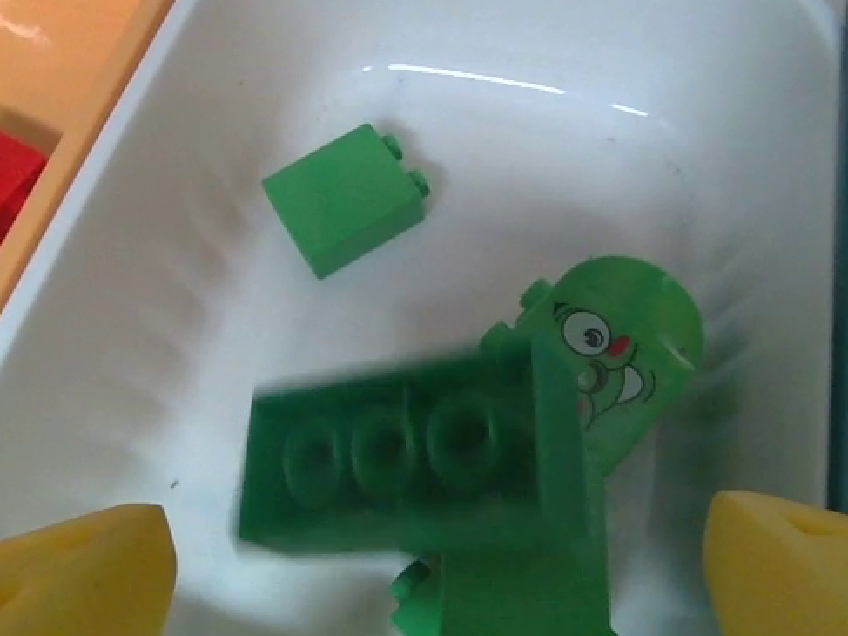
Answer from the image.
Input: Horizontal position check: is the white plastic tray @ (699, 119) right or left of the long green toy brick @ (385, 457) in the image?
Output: right
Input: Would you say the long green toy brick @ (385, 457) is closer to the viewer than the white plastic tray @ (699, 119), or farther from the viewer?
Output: closer
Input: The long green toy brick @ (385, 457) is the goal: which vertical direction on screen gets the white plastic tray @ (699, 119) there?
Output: down
